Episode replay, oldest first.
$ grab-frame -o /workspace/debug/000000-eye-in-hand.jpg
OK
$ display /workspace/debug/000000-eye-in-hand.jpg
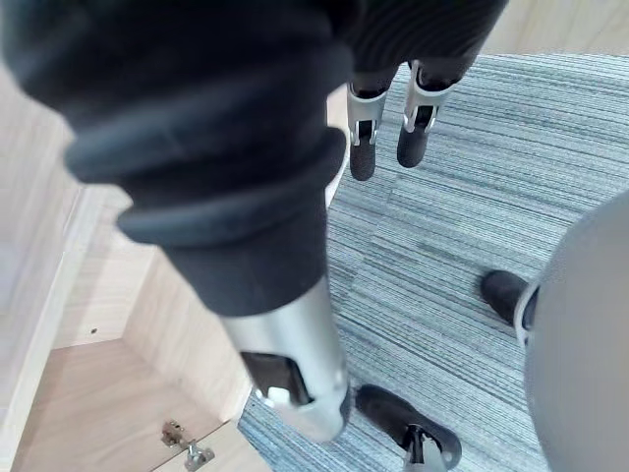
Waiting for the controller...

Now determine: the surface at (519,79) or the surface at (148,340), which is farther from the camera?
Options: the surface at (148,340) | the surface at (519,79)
the surface at (148,340)
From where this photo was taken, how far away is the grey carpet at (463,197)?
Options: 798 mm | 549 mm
549 mm
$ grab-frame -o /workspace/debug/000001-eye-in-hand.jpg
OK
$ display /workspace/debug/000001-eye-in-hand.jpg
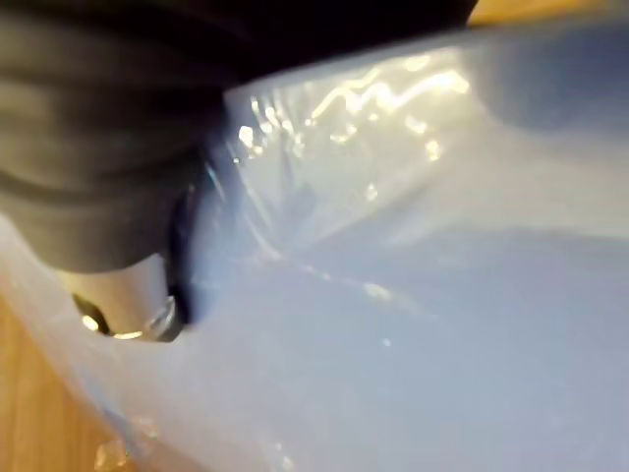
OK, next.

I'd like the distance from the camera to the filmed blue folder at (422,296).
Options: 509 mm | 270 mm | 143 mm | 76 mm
76 mm
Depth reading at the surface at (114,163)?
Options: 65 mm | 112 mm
65 mm
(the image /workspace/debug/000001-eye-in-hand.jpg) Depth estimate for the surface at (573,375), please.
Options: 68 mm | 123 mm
68 mm
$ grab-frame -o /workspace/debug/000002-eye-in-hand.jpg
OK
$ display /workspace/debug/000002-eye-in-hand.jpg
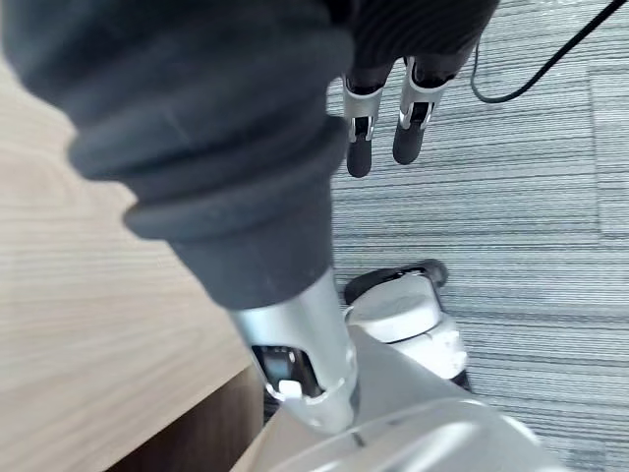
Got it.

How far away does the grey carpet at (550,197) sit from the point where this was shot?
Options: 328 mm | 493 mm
493 mm
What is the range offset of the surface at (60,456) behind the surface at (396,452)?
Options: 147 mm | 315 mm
147 mm
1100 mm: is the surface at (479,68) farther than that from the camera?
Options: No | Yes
No
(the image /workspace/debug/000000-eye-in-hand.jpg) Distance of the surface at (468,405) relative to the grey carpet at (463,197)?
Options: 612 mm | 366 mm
366 mm
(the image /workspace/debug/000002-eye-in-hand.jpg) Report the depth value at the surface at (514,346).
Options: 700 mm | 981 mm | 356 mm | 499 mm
499 mm
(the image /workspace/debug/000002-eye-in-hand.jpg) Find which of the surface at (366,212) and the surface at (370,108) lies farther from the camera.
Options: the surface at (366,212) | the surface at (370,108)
the surface at (366,212)
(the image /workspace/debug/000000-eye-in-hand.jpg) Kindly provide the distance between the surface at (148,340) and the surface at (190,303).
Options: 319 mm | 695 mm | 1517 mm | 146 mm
146 mm
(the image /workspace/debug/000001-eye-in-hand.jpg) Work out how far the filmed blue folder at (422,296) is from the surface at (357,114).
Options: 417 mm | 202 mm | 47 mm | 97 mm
47 mm
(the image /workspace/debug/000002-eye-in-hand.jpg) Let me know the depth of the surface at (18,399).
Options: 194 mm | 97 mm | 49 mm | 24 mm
194 mm
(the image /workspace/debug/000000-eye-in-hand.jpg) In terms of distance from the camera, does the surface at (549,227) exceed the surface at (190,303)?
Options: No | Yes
No
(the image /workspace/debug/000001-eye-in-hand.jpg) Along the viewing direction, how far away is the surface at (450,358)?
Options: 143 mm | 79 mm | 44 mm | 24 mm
79 mm
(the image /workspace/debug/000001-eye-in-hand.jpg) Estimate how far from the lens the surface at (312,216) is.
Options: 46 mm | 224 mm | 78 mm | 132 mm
78 mm
